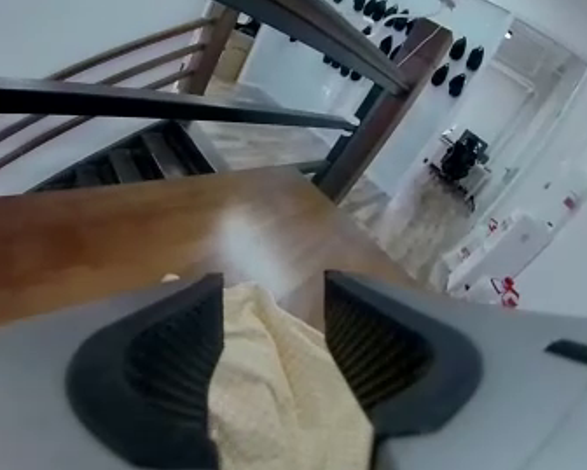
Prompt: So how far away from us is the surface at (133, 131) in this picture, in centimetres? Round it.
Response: 161 centimetres, roughly.

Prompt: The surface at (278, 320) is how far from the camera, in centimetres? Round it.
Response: That's 23 centimetres.

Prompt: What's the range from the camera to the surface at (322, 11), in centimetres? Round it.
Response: Around 29 centimetres.

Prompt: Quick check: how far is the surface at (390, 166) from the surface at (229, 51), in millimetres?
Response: Estimated: 2476 millimetres.

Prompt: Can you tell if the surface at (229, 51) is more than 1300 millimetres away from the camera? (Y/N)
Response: Y

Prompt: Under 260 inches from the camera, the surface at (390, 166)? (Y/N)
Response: Y

